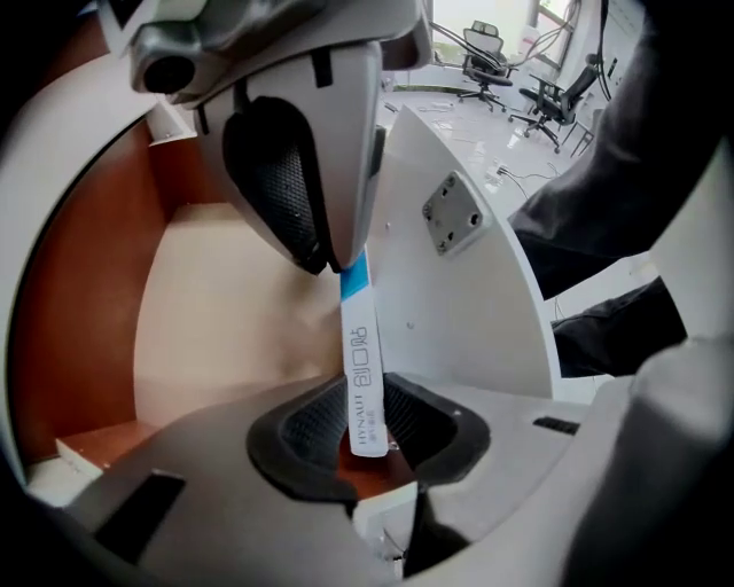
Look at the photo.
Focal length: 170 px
Prompt: Next: the spot at pixel x=283, y=202 or the spot at pixel x=244, y=354, which is closer to the camera? Return JSON.
Response: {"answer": "spot at pixel x=283, y=202"}

Prompt: How far does the spot at pixel x=221, y=393 sit from the spot at pixel x=403, y=390? Measure in cm. Return JSON.
Response: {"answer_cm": 14.6}

Prompt: The spot at pixel x=306, y=377 or the spot at pixel x=403, y=390: which one is farther away from the camera? Return JSON.
Response: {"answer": "spot at pixel x=306, y=377"}

Prompt: What distance is the spot at pixel x=274, y=200 from the camera at? Measure in cm. Return JSON.
Response: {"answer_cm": 7.6}

Prompt: Is the spot at pixel x=221, y=393 at less than 20 cm from the camera? Return JSON.
Response: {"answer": true}

Prompt: What's the distance from my viewpoint to the spot at pixel x=272, y=185? Measure in cm. Return JSON.
Response: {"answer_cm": 7.2}

